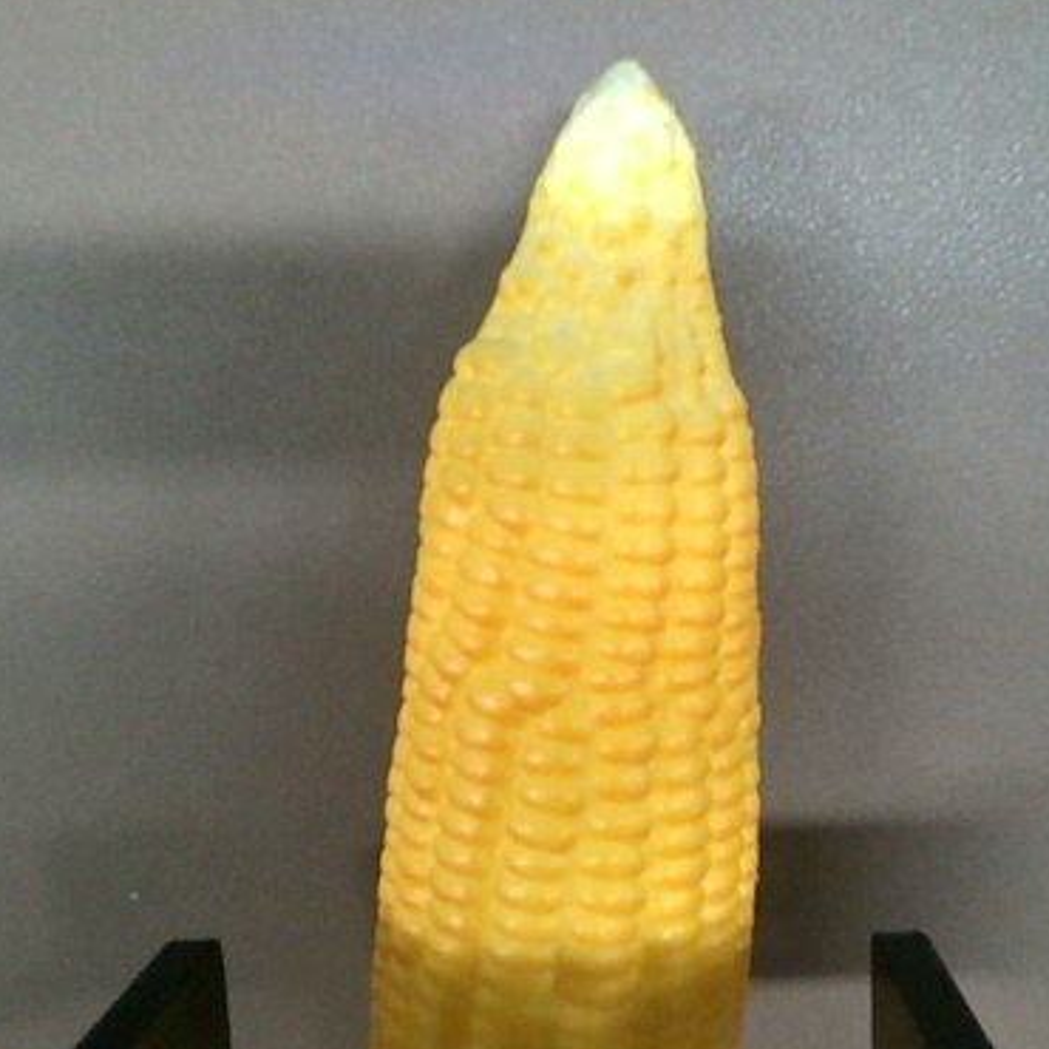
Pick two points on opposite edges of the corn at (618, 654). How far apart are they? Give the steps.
Physical size ≈ 4.2 cm
Edges: (407, 642), (758, 663)
Size in the image = √((758 - 407)² + (663 - 642)²) = 352 px
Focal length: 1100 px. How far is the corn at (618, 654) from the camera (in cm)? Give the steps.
Depth = focal length × physical size / size in the image = 1100 × 4.2 / 352 = 13.1 cm
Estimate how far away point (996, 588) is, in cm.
15.5
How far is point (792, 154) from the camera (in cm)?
14.1
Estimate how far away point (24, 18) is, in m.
0.137
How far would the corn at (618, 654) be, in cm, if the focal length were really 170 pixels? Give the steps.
Depth = focal length × physical size / size in the image = 170 × 4.2 / 352 = 2.0 cm
